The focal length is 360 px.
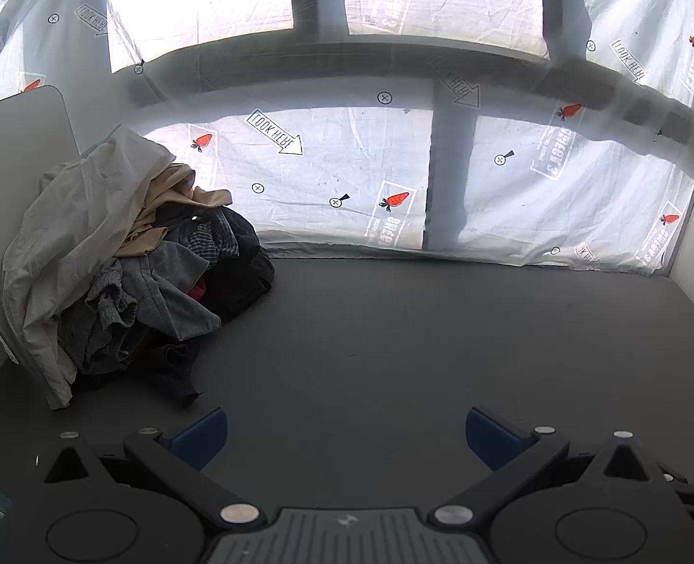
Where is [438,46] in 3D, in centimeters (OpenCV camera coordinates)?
(18.3, -48.2, 58.8)

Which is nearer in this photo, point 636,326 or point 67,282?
point 67,282

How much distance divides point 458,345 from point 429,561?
0.599 meters

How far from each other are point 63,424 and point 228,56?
78.6cm

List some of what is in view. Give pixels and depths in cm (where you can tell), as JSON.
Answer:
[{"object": "printed sheet", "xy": [347, 174], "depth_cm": 77.9}, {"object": "dark desk", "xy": [395, 339], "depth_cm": 62.5}, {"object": "white garment", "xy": [65, 241], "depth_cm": 45.4}, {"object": "pale upright panel", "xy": [12, 140]}]

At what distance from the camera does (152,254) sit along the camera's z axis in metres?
0.559

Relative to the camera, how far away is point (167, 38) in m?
0.573

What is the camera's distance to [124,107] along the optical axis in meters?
0.662

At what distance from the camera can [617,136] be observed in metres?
0.621

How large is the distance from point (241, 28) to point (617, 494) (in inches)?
32.70

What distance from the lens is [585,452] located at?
0.073m

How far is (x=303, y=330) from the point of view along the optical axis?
65.3 cm

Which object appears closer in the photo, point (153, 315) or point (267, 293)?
point (153, 315)

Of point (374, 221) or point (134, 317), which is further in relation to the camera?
point (374, 221)

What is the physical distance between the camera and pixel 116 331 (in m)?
0.492

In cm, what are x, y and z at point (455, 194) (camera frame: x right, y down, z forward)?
(24.7, -20.3, 77.2)

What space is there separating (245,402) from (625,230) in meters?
1.029

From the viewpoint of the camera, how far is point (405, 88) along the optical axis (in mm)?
644
